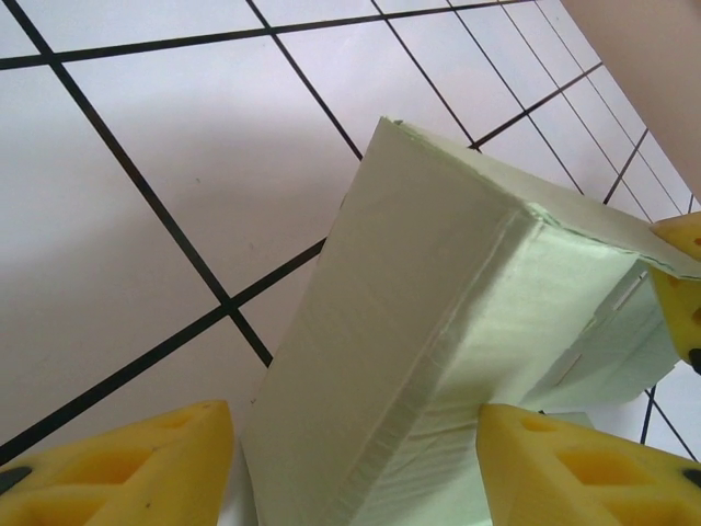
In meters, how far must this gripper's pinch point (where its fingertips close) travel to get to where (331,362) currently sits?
0.014

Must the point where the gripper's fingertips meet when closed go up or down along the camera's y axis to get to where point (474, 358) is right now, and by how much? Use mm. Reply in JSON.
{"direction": "up", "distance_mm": 18}

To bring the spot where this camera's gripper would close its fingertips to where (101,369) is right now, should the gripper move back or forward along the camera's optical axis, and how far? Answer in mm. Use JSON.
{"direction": "forward", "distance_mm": 22}

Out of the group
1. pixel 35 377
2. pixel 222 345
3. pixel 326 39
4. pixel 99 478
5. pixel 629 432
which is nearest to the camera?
pixel 99 478

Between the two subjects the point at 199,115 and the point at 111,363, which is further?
the point at 199,115

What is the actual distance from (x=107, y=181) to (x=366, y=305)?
0.331 ft

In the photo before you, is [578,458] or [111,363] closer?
[578,458]

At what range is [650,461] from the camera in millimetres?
67

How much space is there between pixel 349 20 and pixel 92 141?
173mm

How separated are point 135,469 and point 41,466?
14 mm

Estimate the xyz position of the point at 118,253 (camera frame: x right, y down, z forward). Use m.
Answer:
(-0.069, -0.004, 0.130)

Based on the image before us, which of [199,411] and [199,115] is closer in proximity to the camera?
[199,411]

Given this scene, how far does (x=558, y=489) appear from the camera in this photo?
0.201ft

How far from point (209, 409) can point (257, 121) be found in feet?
0.430

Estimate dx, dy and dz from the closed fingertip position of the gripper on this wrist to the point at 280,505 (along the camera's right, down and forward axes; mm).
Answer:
(-18, 25, 12)

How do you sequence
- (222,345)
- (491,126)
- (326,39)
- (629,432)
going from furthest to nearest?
(491,126) → (629,432) → (326,39) → (222,345)

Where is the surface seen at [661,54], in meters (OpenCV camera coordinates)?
(0.389, -0.263, 0.535)

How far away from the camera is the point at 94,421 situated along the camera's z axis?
0.365 feet

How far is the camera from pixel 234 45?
0.625ft

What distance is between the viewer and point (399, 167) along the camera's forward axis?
0.082 m

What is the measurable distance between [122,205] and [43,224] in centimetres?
2.2

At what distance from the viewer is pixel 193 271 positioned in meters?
0.141

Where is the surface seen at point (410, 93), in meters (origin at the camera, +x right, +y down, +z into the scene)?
(0.037, -0.102, 0.256)

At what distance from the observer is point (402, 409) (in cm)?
7.7

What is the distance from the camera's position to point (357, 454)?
0.274 ft

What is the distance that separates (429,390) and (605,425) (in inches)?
8.61

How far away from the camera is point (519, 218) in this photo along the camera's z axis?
0.063 metres
